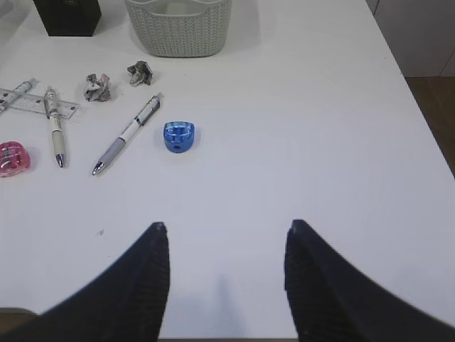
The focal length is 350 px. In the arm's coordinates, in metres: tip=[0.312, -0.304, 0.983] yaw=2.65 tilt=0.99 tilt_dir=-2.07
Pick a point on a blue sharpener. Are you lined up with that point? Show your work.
Blue sharpener: pixel (179, 132)
Spot straight below the gripper: (220, 321)
Error right in the image ~ -0.049 m
Error up in the image ~ 0.212 m
Image right, in the arm's axes = (cos(yaw), sin(yaw)) = (cos(2.65), sin(2.65)) = (-0.882, 0.472)
Image up, in the arm's axes = (-sin(yaw), cos(yaw)) = (-0.472, -0.882)
Move = error right * image right + error up * image up = -0.049 * (-0.882, 0.472) + 0.212 * (-0.472, -0.882) = (-0.057, -0.210) m
New position = tip + move = (0.312, -0.304) + (-0.057, -0.210) = (0.255, -0.514) m
Distance to move = sqrt((-0.057)**2 + (-0.210)**2) = 0.218 m
Lined up (within 0.02 m)? 0.218 >= 0.02, so no
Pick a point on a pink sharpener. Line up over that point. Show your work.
Pink sharpener: pixel (15, 158)
Spot straight below the gripper: (220, 321)
Error right in the image ~ -0.231 m
Error up in the image ~ 0.173 m
Image right, in the arm's axes = (cos(yaw), sin(yaw)) = (cos(2.65), sin(2.65)) = (-0.882, 0.472)
Image up, in the arm's axes = (-sin(yaw), cos(yaw)) = (-0.472, -0.882)
Move = error right * image right + error up * image up = -0.231 * (-0.882, 0.472) + 0.173 * (-0.472, -0.882) = (0.122, -0.262) m
New position = tip + move = (0.312, -0.304) + (0.122, -0.262) = (0.434, -0.566) m
Distance to move = sqrt(0.122**2 + (-0.262)**2) = 0.289 m
Lined up to begin with (within 0.02 m)? 0.289 >= 0.02, so no
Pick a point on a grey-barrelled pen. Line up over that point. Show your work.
Grey-barrelled pen: pixel (152, 106)
Spot straight below the gripper: (220, 321)
Error right in the image ~ -0.088 m
Error up in the image ~ 0.262 m
Image right, in the arm's axes = (cos(yaw), sin(yaw)) = (cos(2.65), sin(2.65)) = (-0.882, 0.472)
Image up, in the arm's axes = (-sin(yaw), cos(yaw)) = (-0.472, -0.882)
Move = error right * image right + error up * image up = -0.088 * (-0.882, 0.472) + 0.262 * (-0.472, -0.882) = (-0.046, -0.273) m
New position = tip + move = (0.312, -0.304) + (-0.046, -0.273) = (0.266, -0.577) m
Distance to move = sqrt((-0.046)**2 + (-0.273)**2) = 0.277 m
Lined up to begin with (within 0.02 m)? 0.277 >= 0.02, so no
